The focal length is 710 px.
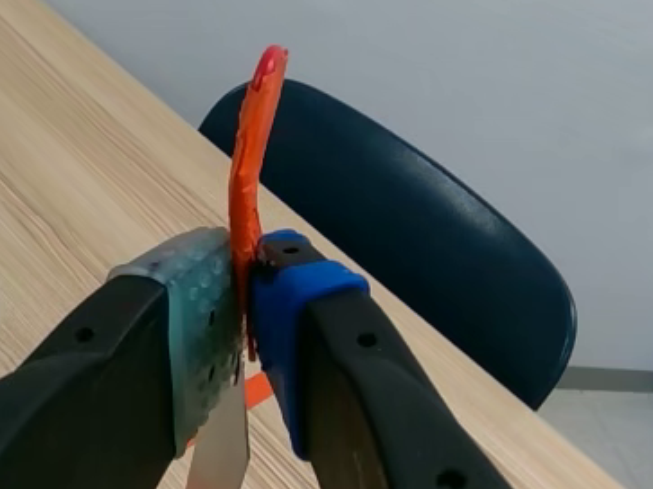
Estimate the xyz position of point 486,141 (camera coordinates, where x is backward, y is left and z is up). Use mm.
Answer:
(-1175, -265, 172)

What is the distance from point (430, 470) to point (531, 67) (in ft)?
3.646

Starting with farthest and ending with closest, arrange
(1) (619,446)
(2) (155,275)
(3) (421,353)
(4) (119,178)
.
(1) (619,446) > (4) (119,178) > (3) (421,353) > (2) (155,275)

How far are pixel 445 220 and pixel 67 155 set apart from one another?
35.0 cm

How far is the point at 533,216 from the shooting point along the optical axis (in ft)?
4.307

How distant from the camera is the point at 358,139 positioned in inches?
27.59

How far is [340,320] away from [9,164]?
22.49 inches

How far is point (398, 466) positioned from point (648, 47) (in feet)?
3.937

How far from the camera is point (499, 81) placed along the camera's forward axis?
3.611 feet

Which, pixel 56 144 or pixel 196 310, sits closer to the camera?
pixel 196 310

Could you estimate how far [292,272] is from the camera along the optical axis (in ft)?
0.355

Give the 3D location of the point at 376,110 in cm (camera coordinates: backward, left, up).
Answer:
(-109.1, -7.7, 20.7)

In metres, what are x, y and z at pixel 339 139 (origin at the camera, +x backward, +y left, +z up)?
(-0.703, -0.012, 0.105)

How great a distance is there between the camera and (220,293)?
0.385 ft

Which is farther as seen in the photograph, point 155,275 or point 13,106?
point 13,106

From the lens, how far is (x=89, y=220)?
572 millimetres

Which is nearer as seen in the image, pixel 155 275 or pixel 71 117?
pixel 155 275

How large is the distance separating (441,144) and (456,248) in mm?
540

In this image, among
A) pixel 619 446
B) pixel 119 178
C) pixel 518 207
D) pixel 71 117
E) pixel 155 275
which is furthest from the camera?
pixel 619 446

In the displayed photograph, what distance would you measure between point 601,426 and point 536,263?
1267 mm

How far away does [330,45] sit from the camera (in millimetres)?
1005

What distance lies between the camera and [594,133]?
1.206m

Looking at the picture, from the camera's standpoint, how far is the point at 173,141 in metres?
0.700
